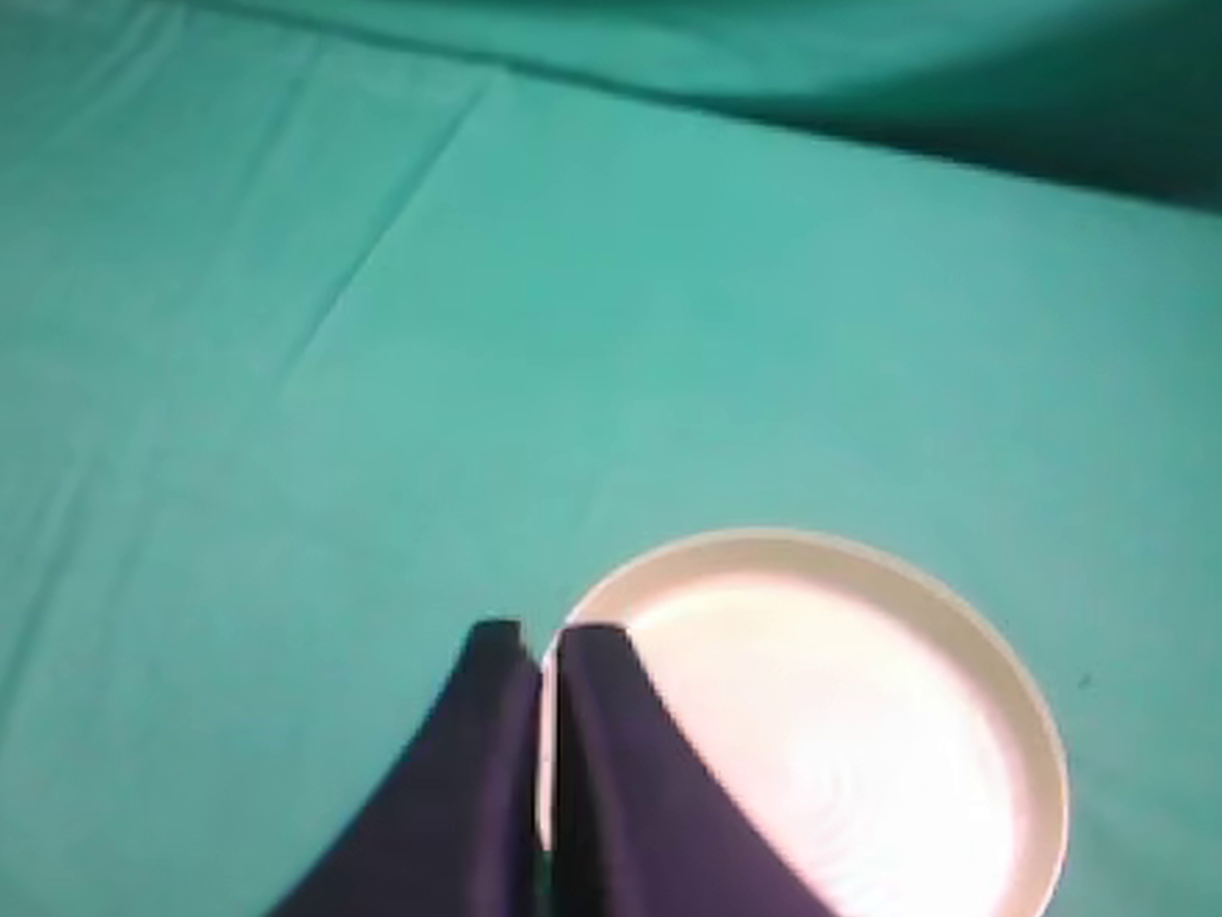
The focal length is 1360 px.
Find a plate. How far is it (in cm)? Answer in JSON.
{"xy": [849, 752], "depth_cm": 50.5}
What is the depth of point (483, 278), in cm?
71.5
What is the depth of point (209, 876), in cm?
46.7
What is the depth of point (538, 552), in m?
0.577
